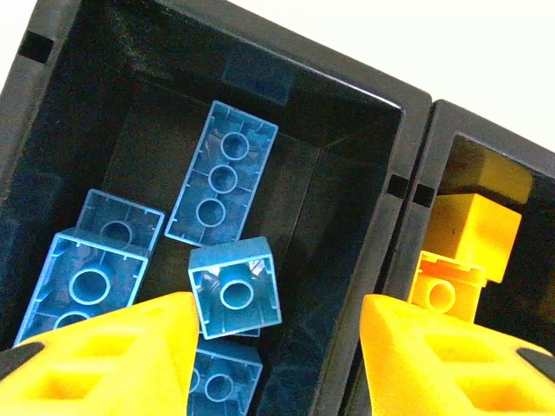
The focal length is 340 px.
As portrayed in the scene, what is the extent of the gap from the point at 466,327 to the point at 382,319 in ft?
0.056

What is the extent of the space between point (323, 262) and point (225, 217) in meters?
0.049

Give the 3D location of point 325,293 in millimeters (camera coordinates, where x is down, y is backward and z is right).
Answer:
(32, -123, 18)

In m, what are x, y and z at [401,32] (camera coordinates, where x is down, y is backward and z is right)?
(-0.104, -0.201, 0.075)

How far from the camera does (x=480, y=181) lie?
0.505 feet

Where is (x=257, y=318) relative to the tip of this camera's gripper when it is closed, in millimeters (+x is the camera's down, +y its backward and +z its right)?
(14, -38, -9)

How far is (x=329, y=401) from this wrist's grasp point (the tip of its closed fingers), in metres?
0.037

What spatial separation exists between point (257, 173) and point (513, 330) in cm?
15.3

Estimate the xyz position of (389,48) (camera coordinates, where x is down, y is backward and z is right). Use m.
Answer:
(-0.094, -0.199, 0.067)

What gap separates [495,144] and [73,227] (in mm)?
159

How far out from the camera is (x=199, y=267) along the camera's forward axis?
124 mm

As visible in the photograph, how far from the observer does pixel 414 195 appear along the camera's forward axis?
11.3 centimetres

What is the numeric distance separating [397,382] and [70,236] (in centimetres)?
11.0

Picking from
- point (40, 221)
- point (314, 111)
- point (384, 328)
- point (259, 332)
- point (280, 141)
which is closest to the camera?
point (384, 328)

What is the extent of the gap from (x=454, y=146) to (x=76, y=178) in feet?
0.469

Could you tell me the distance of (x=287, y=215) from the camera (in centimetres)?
18.2

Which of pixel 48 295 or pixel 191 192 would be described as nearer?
pixel 48 295

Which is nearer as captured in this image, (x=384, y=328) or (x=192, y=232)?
(x=384, y=328)

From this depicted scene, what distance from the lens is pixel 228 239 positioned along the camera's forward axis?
153 millimetres

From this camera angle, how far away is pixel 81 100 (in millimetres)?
112

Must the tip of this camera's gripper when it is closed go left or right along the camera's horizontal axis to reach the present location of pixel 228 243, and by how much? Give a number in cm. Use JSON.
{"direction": "left", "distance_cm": 2.1}

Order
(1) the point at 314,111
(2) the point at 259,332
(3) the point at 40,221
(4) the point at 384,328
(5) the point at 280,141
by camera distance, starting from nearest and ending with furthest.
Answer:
(4) the point at 384,328 → (3) the point at 40,221 → (1) the point at 314,111 → (2) the point at 259,332 → (5) the point at 280,141

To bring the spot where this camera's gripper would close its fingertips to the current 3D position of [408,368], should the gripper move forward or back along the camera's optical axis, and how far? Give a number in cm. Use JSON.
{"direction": "back", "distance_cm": 3.3}

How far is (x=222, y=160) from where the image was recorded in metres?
0.153

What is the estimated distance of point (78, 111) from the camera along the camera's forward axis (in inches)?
4.45

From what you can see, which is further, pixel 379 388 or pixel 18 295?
pixel 18 295

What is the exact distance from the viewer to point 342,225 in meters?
0.129
